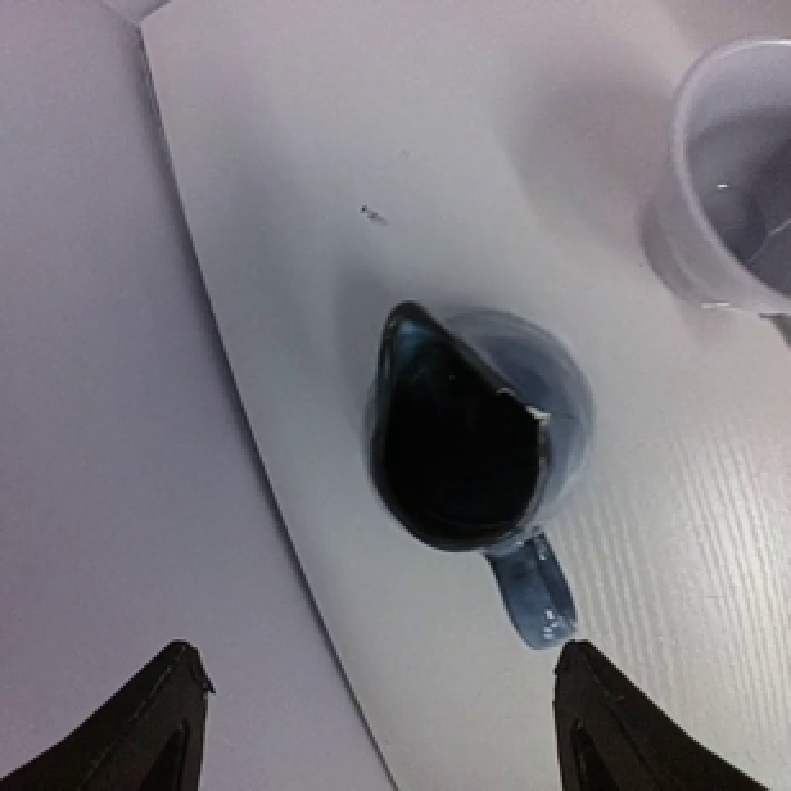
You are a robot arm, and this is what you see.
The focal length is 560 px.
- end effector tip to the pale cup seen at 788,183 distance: 20.8 centimeters.
